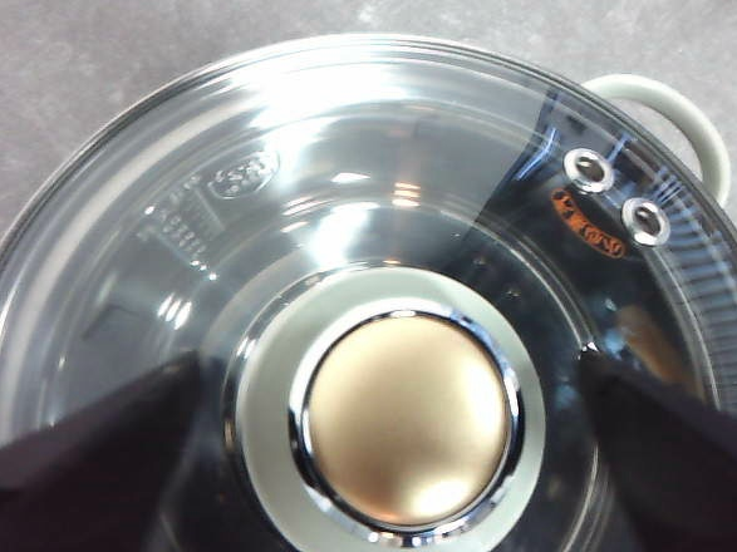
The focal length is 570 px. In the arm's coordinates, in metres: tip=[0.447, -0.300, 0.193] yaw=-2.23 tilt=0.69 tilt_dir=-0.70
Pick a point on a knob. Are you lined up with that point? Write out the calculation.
Knob: pixel (406, 420)
Going straight down, the gripper lands at: (389, 366)
Offset right in the image ≈ 0.003 m
Offset up in the image ≈ -0.013 m
Image right, in the arm's axes = (cos(yaw), sin(yaw)) = (cos(-2.23), sin(-2.23)) = (-0.612, -0.790)
Image up, in the arm's axes = (-sin(yaw), cos(yaw)) = (0.790, -0.612)
Move = offset right × image right + offset up × image up = 0.003 × (-0.612, -0.790) + (-0.013) × (0.790, -0.612) = (-0.012, 0.006) m
Goal = tip + move = (0.447, -0.300) + (-0.012, 0.006) = (0.435, -0.294) m
Distance to move = √((-0.012)² + 0.006²) = 0.013 m
Lined up (within 0.02 m)? 0.013 < 0.02, so yes
